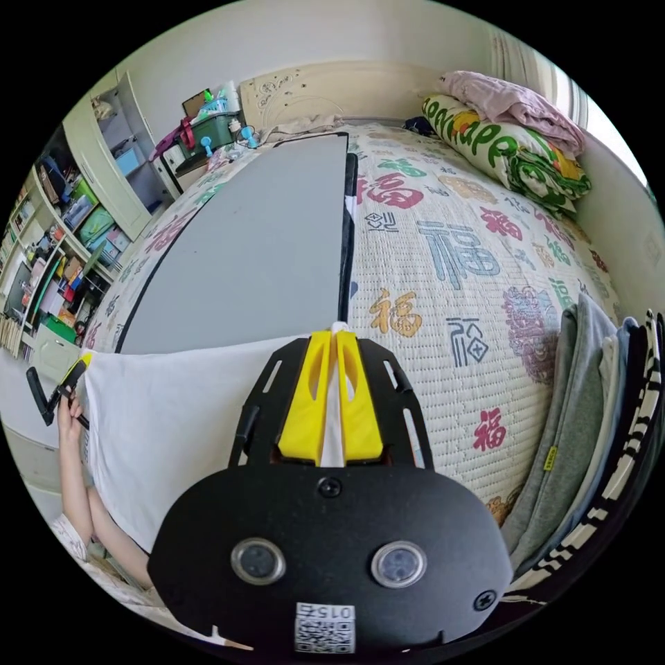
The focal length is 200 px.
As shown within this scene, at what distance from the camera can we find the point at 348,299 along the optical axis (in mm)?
498

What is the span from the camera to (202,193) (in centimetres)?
114.9

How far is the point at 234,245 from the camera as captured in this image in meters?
0.641

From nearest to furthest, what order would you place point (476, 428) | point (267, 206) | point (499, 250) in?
point (476, 428), point (499, 250), point (267, 206)

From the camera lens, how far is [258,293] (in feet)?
1.671

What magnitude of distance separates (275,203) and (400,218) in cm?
55.8

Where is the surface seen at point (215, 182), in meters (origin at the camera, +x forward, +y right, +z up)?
(1.213, -1.033, 1.383)

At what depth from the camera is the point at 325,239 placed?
0.588 meters

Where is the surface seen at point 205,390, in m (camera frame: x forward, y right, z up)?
(0.406, -0.307, -0.123)

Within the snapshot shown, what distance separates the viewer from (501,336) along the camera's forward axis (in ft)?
1.376

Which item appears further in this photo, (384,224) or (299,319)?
(384,224)

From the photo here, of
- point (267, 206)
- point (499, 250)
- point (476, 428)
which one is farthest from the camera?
point (267, 206)

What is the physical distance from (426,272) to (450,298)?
108 mm

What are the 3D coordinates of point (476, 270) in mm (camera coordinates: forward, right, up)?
(514, 466, 223)

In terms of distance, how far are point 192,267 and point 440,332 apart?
0.900 m

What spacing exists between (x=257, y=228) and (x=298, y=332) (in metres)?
0.514

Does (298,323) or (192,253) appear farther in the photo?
(192,253)

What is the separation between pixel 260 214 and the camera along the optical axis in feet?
2.321

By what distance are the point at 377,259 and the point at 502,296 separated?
419mm

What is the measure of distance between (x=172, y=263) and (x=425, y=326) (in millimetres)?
1045

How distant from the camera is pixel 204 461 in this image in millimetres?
342

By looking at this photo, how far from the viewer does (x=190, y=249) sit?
70.7 centimetres

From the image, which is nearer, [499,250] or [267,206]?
[499,250]
